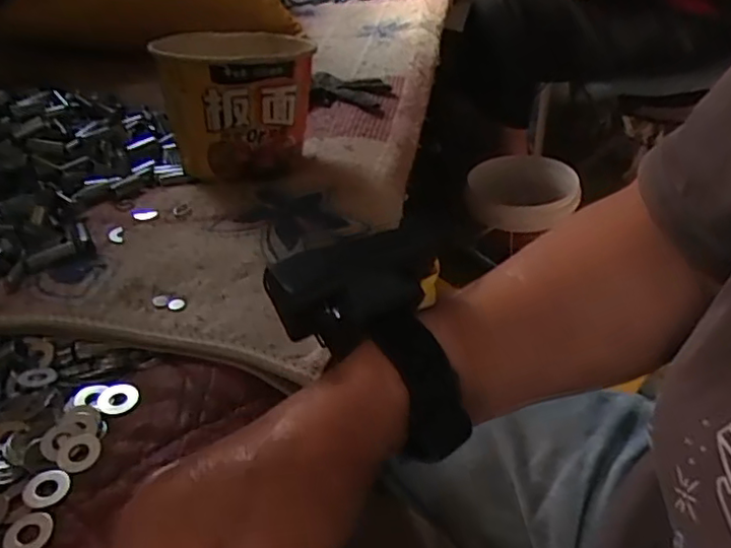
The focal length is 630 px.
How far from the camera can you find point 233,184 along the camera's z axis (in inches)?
21.68

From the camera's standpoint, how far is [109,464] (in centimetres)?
32.3

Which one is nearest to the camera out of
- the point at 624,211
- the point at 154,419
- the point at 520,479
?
the point at 624,211

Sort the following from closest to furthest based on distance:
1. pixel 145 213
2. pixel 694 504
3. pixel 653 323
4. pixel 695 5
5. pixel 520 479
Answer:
pixel 694 504
pixel 653 323
pixel 520 479
pixel 145 213
pixel 695 5

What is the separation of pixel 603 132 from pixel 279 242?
1.195m

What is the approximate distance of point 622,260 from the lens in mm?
289

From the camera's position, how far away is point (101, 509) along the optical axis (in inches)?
11.86

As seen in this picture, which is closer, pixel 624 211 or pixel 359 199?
pixel 624 211

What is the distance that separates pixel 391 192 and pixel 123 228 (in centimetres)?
23.1

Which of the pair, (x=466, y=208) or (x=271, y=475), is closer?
(x=271, y=475)

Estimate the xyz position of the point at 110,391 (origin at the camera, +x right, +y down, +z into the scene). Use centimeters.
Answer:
(-14.5, 6.7, 36.0)

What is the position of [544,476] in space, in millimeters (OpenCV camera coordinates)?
(110, 124, 388)

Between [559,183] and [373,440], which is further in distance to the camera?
[559,183]

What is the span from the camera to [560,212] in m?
1.110

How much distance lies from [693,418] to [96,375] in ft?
1.034

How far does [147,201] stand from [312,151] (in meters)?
0.169

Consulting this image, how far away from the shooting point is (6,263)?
47.0 cm

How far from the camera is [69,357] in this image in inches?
15.29

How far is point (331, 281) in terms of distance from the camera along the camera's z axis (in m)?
0.244

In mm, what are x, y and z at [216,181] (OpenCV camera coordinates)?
(-131, -82, 557)

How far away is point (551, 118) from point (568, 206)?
39.5cm

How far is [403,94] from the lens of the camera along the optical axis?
76.4cm

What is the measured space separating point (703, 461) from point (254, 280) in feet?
1.003
